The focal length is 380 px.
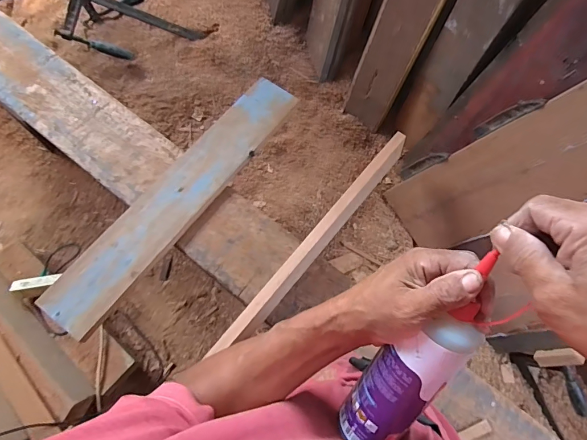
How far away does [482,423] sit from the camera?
711mm

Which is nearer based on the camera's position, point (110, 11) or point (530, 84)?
point (530, 84)

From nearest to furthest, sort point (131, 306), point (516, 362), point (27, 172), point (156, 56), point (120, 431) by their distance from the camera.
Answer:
point (120, 431), point (516, 362), point (156, 56), point (131, 306), point (27, 172)

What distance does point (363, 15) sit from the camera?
3.326 feet

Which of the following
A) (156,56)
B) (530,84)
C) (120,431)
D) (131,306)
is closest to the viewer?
(120,431)

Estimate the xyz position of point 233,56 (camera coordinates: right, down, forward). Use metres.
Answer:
(-0.179, -0.507, 1.206)

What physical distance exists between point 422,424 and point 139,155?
0.841m

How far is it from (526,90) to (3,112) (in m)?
1.887

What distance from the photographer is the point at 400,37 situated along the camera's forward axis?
3.008 feet

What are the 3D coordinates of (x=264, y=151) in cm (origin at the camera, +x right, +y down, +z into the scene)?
(-8.4, -21.4, 120.2)

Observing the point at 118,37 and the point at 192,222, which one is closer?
the point at 192,222

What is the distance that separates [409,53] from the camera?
0.938 meters

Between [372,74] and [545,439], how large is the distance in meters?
0.934

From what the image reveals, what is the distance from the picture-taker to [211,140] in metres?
0.943

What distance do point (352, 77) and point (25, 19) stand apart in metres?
1.147

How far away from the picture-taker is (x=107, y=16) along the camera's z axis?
1.310 m

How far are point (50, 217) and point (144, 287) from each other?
1.677 feet

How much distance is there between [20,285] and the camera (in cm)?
132.5

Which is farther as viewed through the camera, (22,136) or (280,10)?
(22,136)

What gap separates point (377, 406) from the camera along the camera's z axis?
0.352m

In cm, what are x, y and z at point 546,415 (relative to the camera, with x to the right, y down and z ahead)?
(73.3, 56.8, 104.7)

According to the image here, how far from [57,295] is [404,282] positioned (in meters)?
0.757

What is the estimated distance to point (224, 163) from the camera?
3.006 feet
